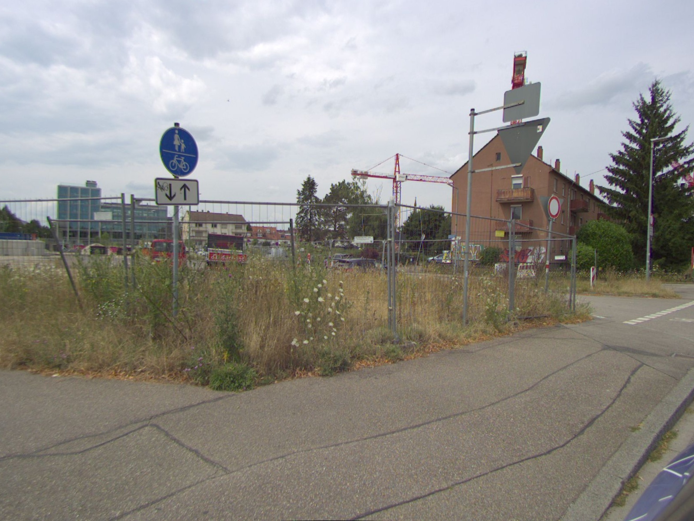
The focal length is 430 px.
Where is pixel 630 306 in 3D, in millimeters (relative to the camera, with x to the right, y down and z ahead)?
(9471, 1484, 14770)

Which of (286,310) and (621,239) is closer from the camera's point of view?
(286,310)

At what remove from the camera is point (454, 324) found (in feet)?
23.0

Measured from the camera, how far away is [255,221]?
5.83m

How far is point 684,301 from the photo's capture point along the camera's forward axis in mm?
16957

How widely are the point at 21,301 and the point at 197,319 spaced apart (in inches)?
113

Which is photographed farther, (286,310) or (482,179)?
(482,179)

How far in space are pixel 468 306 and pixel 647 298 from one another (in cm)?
1506

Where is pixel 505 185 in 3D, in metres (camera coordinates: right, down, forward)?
(15.32, -7.03, 42.21)

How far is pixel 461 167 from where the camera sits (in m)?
45.0

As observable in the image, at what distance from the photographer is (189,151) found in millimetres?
5614

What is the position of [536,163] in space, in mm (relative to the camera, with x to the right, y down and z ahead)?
(17543, -8682, 40435)

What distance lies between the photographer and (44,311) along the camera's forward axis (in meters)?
5.55

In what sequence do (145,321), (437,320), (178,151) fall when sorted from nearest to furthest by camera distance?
(145,321) → (178,151) → (437,320)

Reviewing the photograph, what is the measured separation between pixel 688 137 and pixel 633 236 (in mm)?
10221

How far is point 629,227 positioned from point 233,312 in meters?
49.1

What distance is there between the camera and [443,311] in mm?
7538

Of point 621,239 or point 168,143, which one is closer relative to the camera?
point 168,143

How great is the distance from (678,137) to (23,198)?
52771 mm

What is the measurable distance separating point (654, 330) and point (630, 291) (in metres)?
12.4

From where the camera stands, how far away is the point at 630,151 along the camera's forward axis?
45360 mm

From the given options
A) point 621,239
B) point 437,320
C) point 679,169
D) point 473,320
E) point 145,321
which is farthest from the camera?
point 679,169

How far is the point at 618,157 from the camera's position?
45443 millimetres
